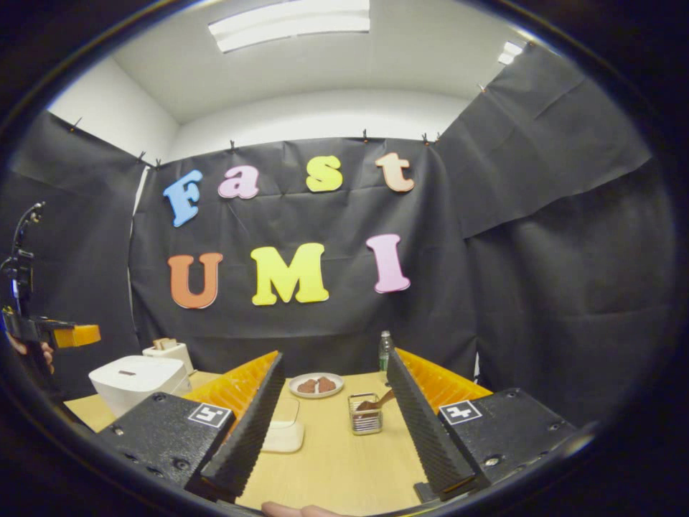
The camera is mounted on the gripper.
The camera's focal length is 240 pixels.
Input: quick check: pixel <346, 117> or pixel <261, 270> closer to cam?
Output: pixel <261, 270>
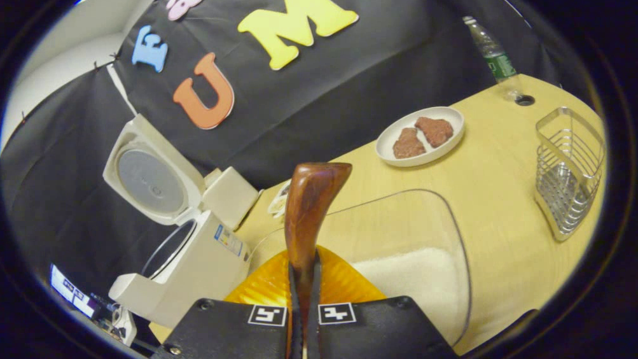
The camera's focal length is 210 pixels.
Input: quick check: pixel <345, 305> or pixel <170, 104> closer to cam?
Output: pixel <345, 305>
